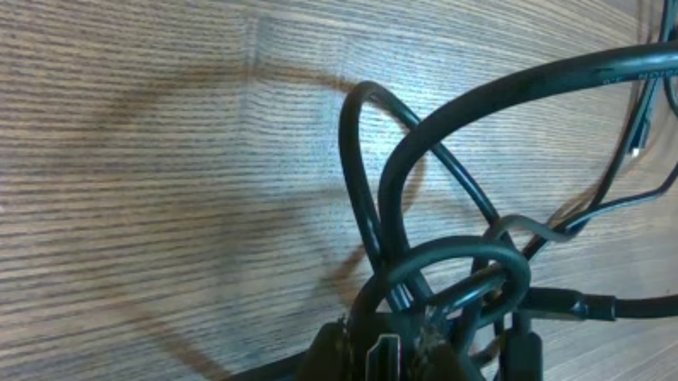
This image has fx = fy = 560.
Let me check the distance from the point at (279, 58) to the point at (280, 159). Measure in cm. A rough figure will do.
About 3 centimeters apart.
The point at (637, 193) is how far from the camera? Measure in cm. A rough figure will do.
The camera is 39 centimeters from the point at (637, 193).
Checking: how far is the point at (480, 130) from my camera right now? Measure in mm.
Roughly 258 millimeters from the viewpoint.
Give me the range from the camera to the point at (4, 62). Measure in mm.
The point at (4, 62) sits about 137 millimeters away.
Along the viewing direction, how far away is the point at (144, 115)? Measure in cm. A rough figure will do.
16 centimeters from the camera.
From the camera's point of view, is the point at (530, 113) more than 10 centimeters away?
Yep.
